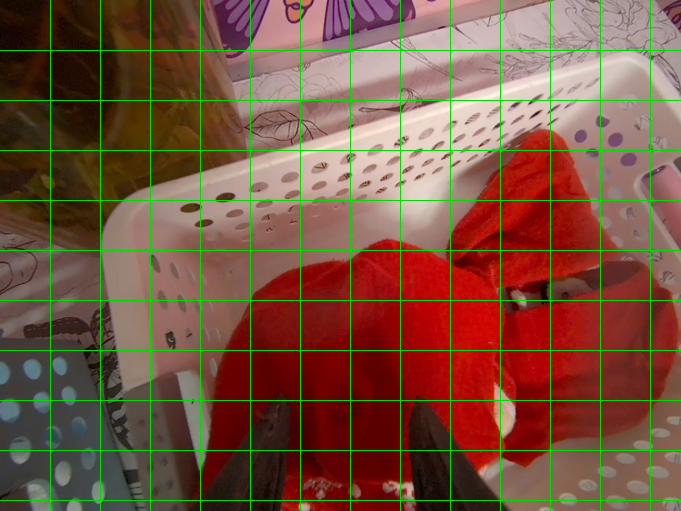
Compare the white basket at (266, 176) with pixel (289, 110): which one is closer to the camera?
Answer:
white basket at (266, 176)
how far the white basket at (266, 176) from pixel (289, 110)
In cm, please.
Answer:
12
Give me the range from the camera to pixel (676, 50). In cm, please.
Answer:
29
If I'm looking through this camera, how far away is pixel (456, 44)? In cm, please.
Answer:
26
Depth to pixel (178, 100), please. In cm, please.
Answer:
13
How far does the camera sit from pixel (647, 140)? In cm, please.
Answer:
17
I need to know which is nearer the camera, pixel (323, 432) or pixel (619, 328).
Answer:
pixel (323, 432)
